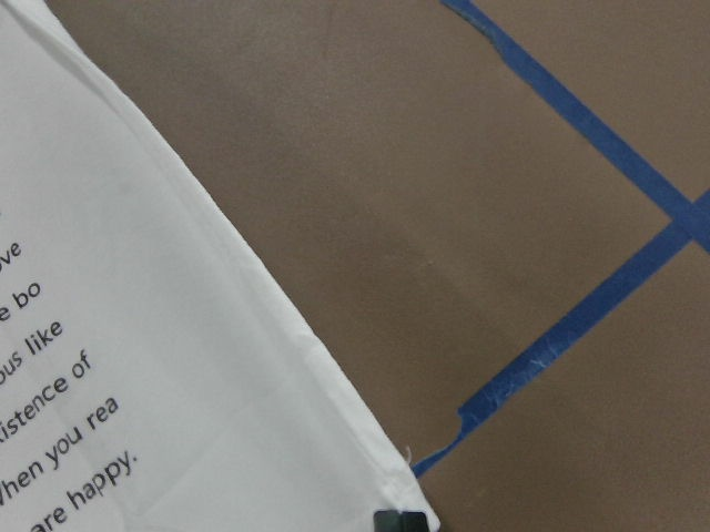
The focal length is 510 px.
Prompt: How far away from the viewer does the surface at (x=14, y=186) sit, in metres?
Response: The depth is 0.250 metres.

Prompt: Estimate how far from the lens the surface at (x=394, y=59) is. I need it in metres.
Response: The surface at (x=394, y=59) sits about 0.231 metres away.

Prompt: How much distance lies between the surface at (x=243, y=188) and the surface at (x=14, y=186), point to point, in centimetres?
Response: Around 11.8 centimetres, point to point.

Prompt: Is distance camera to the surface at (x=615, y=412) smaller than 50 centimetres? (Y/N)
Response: Y

